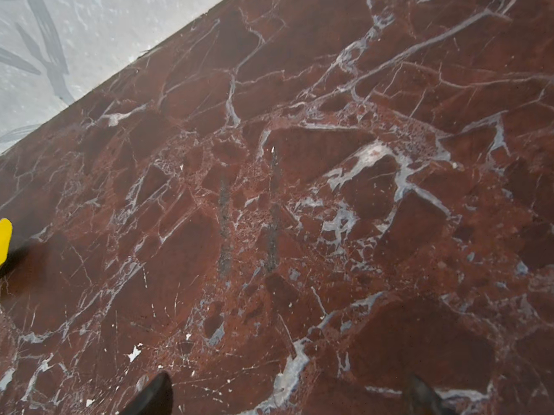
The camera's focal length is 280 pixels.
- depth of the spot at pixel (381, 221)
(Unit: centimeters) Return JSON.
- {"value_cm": 19.1}
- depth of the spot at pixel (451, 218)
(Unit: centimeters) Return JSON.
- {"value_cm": 17.5}
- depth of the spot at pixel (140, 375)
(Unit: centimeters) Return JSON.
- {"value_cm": 21.3}
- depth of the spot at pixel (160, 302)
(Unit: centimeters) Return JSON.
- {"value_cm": 23.5}
